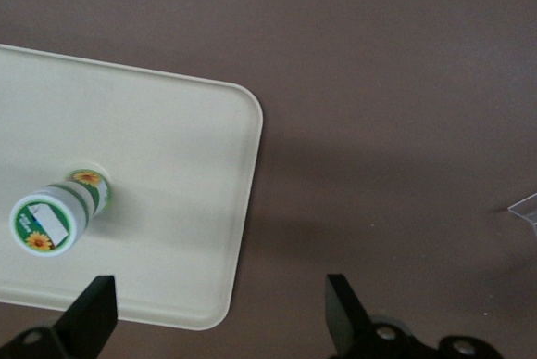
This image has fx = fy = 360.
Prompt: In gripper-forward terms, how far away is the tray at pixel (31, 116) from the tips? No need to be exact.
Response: 20 cm

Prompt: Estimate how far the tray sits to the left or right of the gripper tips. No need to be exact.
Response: left: 20 cm

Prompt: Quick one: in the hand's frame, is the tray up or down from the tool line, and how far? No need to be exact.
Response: up: 7 cm

